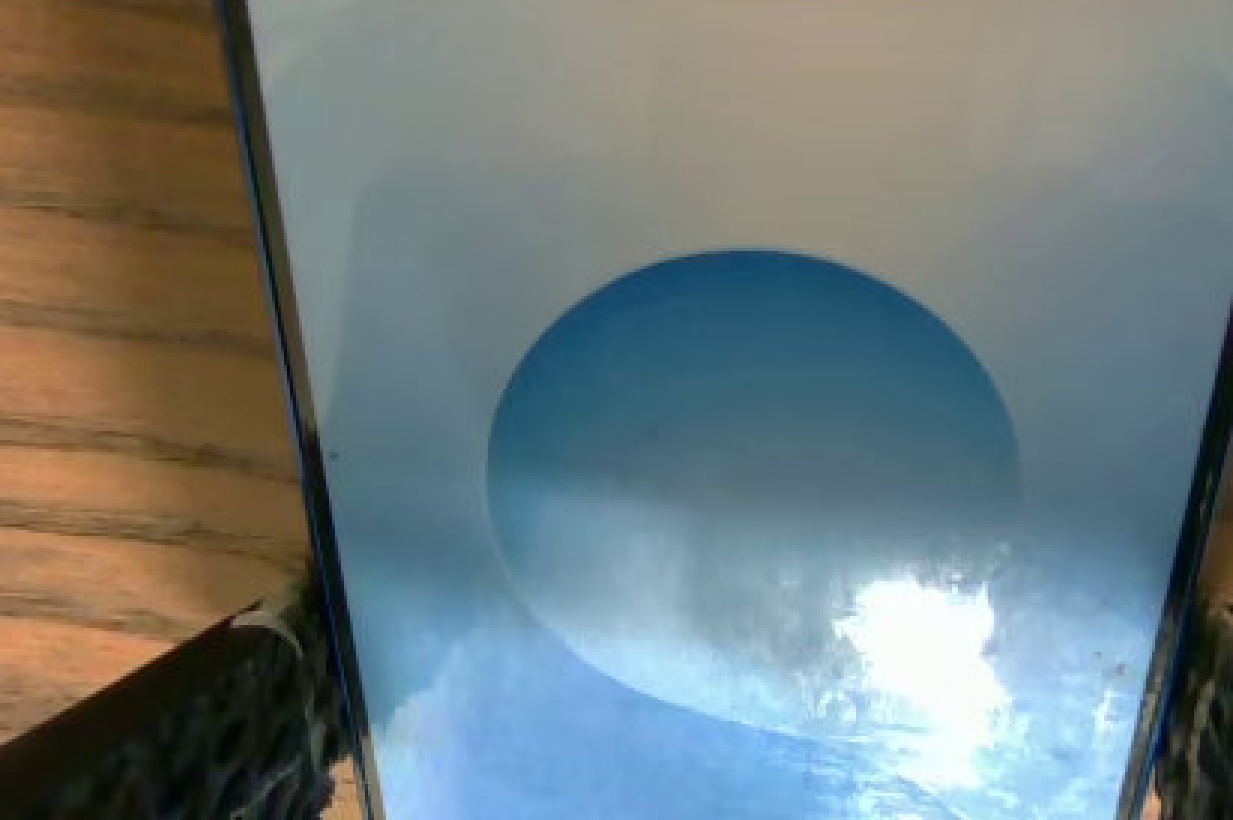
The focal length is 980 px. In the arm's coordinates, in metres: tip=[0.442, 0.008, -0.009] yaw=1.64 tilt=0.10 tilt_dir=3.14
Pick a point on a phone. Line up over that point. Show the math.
Phone: at (770, 136)
Where the gripper would land: (751, 649)
Offset right in the picture ≈ 0.001 m
Offset up in the picture ≈ 0.052 m
Picture right, in the arm's axes = (cos(yaw), sin(yaw)) = (cos(1.64), sin(1.64)) = (-0.069, 0.998)
Picture up, in the arm's axes = (-sin(yaw), cos(yaw)) = (-0.998, -0.069)
Move = offset right · picture right + offset up · picture up = 0.001 · (-0.069, 0.998) + 0.052 · (-0.998, -0.069) = (-0.052, -0.003) m
Goal = tip + move = (0.442, 0.008) + (-0.052, -0.003) = (0.390, 0.005) m
Length of the move = √((-0.052)² + (-0.003)²) = 0.052 m
Lined up already (within 0.02 m)? 0.052 ≥ 0.02, so no
